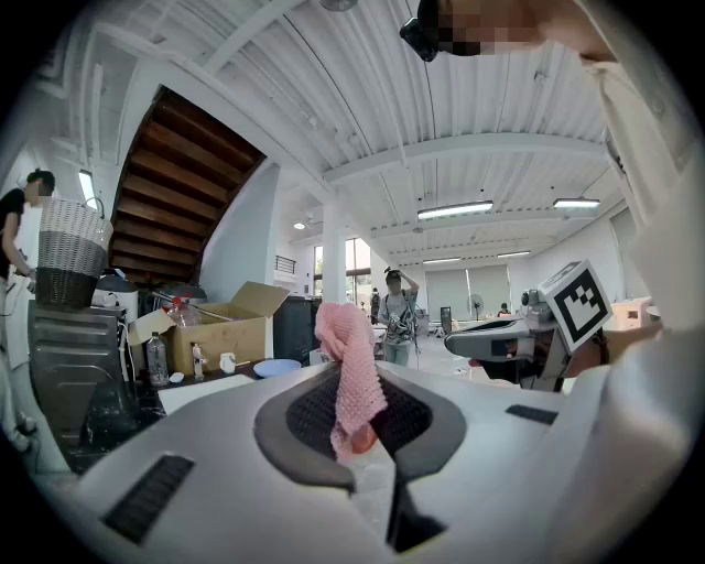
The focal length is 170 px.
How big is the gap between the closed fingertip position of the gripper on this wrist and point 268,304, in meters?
1.176

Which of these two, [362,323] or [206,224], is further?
[206,224]

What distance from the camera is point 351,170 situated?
171.6 centimetres

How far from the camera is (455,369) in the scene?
2.437 meters

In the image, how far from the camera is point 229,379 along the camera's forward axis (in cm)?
63.4

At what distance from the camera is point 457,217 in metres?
2.894

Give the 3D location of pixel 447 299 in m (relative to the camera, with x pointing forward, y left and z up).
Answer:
(5.157, -3.170, -0.535)

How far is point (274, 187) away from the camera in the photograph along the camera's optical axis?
1424 millimetres

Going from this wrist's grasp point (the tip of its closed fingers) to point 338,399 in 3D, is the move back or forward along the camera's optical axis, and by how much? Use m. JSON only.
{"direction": "back", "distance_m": 0.033}

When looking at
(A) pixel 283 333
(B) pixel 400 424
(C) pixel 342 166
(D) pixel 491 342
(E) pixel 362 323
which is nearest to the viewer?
(B) pixel 400 424

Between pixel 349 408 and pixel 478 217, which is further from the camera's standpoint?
pixel 478 217

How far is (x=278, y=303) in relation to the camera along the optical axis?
109.8 centimetres

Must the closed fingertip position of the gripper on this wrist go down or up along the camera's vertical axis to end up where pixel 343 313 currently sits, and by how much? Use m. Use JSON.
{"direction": "up", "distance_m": 0.032}

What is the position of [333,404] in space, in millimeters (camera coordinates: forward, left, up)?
(79, 11, -66)

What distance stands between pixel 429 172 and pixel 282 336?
8.600 ft

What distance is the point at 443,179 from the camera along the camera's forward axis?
6.358 feet

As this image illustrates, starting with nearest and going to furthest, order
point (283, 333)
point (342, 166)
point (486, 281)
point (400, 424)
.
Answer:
point (400, 424) → point (283, 333) → point (342, 166) → point (486, 281)

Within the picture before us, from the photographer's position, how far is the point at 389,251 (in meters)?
4.728

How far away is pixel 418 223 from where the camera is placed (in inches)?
126.28

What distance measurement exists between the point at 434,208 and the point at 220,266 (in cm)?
300.3

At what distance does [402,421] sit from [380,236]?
3.648m

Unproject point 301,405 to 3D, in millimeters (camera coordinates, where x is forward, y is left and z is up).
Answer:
(61, 22, -53)

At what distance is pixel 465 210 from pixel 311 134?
2277 mm

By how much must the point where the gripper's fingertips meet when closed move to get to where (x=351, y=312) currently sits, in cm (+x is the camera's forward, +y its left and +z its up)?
(0.5, 0.9, 3.3)

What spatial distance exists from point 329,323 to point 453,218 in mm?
3709

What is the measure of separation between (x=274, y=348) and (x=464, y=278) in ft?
18.898

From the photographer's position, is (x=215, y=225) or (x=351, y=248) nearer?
(x=215, y=225)
